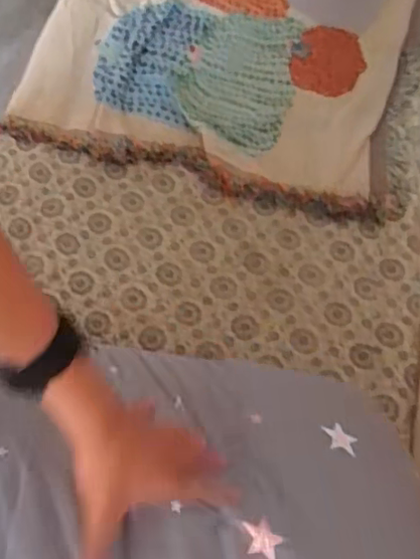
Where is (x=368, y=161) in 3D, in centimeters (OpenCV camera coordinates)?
(22.7, -17.9, 91.9)

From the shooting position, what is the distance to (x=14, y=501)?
0.447m

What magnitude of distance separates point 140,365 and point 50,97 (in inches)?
20.34

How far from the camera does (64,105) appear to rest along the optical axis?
0.890 meters

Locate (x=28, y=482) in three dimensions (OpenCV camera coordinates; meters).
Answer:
(-0.141, 0.155, 0.455)

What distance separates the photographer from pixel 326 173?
2.941 ft

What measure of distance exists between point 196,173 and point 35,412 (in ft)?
1.629

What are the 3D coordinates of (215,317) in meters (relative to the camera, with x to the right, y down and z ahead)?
(0.002, 0.047, 0.811)

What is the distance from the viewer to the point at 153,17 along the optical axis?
978mm

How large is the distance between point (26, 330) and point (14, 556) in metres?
0.173

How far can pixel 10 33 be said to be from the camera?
1.398 meters

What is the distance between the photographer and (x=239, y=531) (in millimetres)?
485

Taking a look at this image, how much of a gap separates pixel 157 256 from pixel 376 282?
0.968 feet

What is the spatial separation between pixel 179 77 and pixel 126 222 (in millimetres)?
279

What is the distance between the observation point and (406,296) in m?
0.848

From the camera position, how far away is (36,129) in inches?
33.98

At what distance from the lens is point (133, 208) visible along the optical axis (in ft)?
2.794
